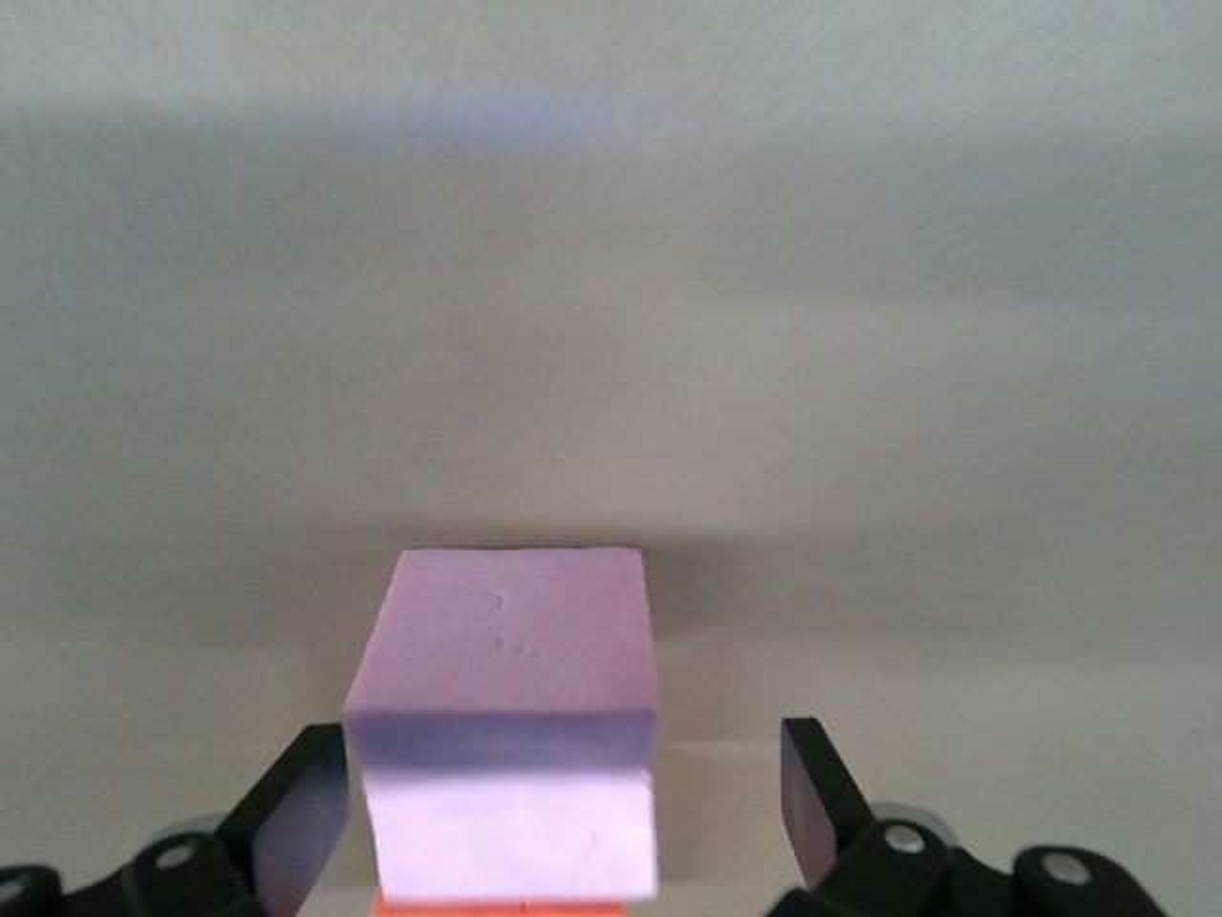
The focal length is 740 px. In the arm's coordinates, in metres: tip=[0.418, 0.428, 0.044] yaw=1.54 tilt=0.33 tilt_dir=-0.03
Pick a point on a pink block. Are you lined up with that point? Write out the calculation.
Pink block: at (512, 736)
Where the gripper would land: (567, 730)
Error right in the picture ≈ -0.009 m
Error up in the picture ≈ 0.019 m
Picture right, in the arm's axes = (cos(yaw), sin(yaw)) = (cos(1.54), sin(1.54)) = (0.031, 1.000)
Picture up, in the arm's axes = (-sin(yaw), cos(yaw)) = (-1.000, 0.031)
Move = error right × picture right + error up × picture up = -0.009 × (0.031, 1.000) + 0.019 × (-1.000, 0.031) = (-0.019, -0.008) m
Goal = tip + move = (0.418, 0.428) + (-0.019, -0.008) = (0.399, 0.420) m
Length of the move = √((-0.019)² + (-0.008)²) = 0.021 m
Lined up (within 0.02 m)? 0.021 ≥ 0.02, so no
